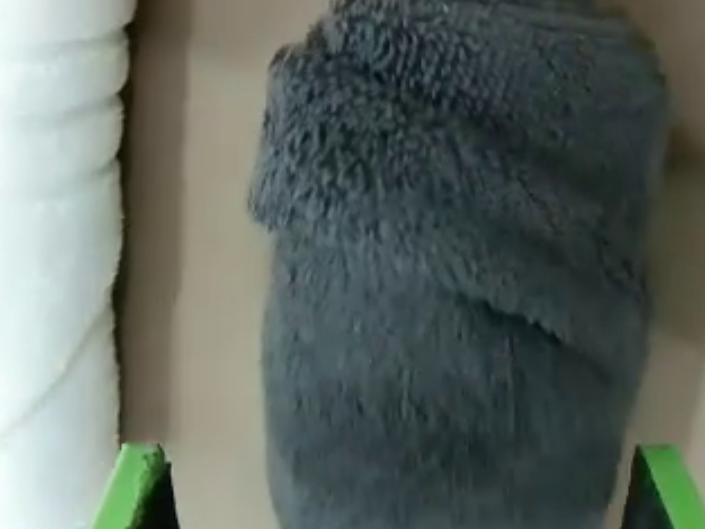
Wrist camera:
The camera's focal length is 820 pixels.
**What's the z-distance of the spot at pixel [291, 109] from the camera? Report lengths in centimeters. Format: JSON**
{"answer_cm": 12.9}

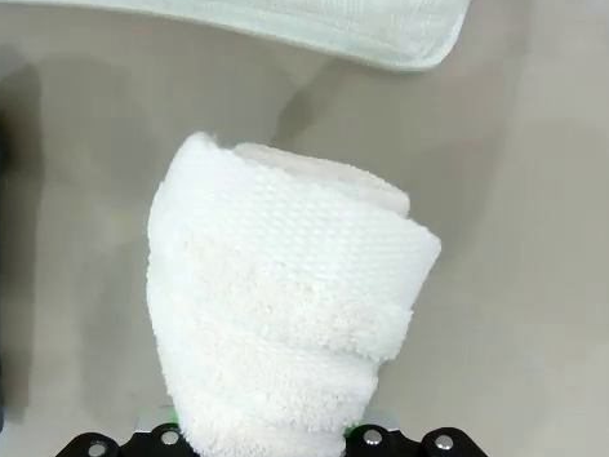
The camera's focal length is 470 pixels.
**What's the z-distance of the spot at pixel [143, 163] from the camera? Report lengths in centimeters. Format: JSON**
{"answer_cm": 20.6}

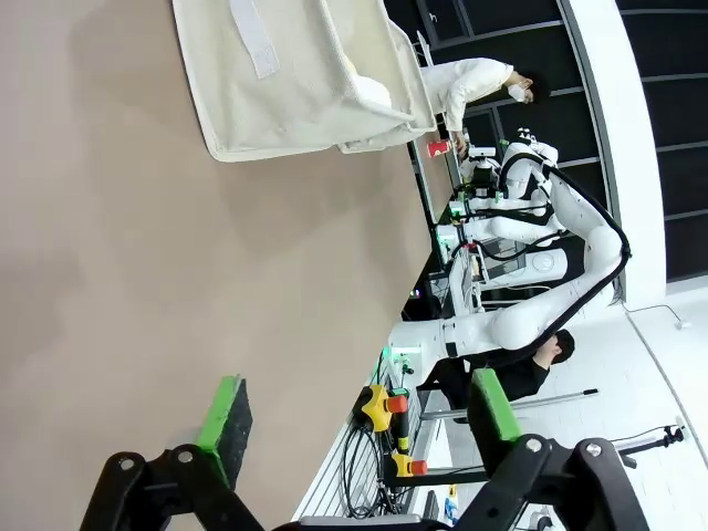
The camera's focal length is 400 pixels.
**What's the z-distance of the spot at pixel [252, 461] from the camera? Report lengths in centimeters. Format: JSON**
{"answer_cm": 30.0}

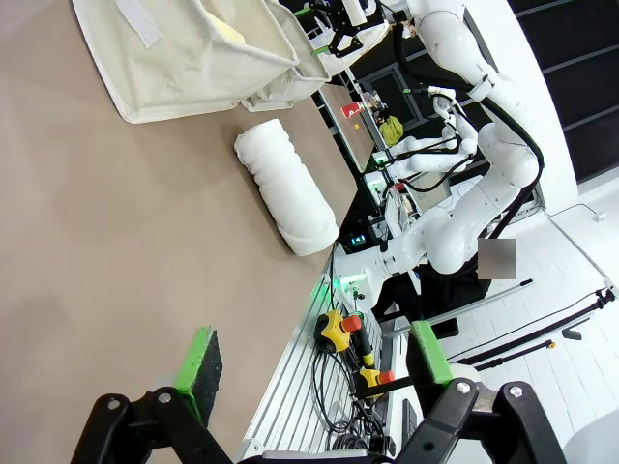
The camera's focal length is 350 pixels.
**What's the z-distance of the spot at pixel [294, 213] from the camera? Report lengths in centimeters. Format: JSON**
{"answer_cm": 50.1}

